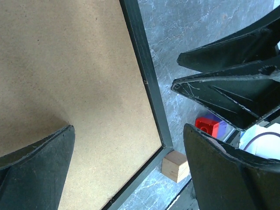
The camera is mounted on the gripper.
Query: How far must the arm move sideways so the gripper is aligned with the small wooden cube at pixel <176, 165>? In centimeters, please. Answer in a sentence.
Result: The side offset from the fingertips to the small wooden cube at pixel <176, 165> works out to 6.7 cm right.
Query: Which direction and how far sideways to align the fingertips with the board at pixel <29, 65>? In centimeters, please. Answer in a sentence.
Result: The arm's lateral step to align the jaws with the board at pixel <29, 65> is 6.8 cm left.
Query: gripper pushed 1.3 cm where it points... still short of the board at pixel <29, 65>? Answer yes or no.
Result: yes
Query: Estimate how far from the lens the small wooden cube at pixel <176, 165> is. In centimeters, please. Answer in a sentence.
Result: The estimated depth of the small wooden cube at pixel <176, 165> from the camera is 26.8 cm.
